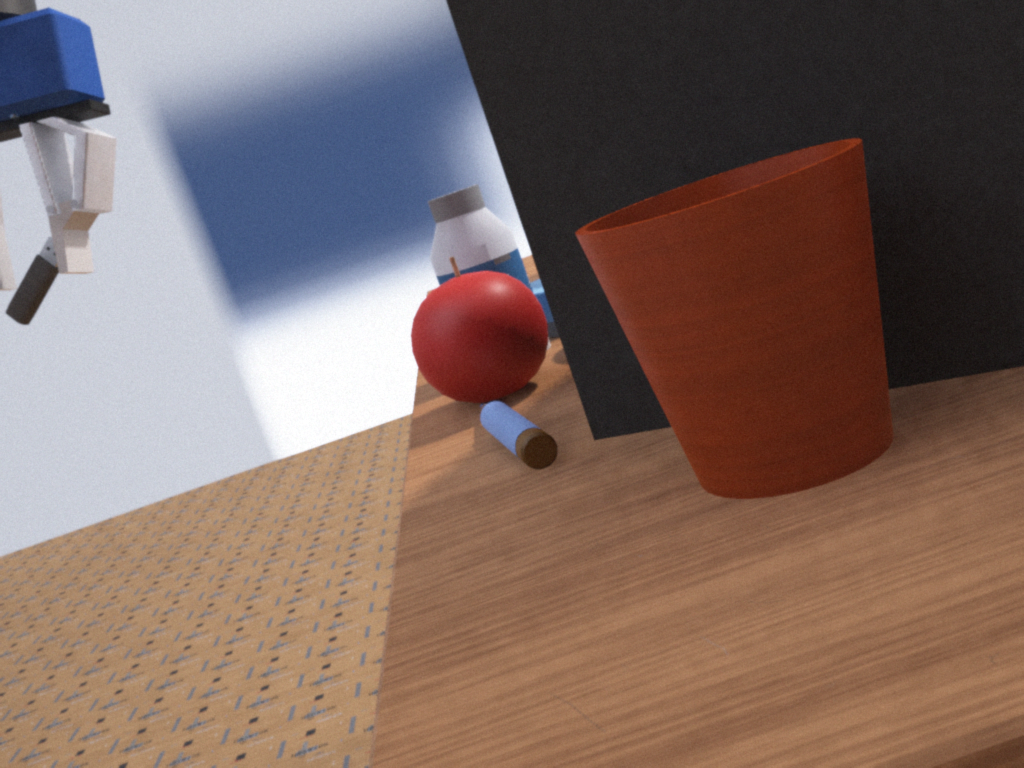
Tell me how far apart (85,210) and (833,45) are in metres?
0.416

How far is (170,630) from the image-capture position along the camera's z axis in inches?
125.45

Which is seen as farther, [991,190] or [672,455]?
[672,455]

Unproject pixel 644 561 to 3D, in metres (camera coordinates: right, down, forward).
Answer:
(0.034, 0.046, 0.271)

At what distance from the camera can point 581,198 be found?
0.363m

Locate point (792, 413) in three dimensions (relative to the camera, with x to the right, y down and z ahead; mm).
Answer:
(72, 8, 273)

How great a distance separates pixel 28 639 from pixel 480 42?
376.5 cm

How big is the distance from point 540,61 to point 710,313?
132 millimetres

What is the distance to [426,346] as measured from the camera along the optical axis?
0.497 meters

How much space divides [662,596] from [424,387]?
38.4cm

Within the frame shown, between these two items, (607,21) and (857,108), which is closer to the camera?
(857,108)

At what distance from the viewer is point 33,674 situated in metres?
3.222

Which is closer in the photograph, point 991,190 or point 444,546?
point 991,190

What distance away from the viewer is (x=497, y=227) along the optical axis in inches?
23.10

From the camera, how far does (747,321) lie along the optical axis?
0.868 ft

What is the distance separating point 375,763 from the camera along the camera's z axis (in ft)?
0.717

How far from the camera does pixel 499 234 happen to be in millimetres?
584
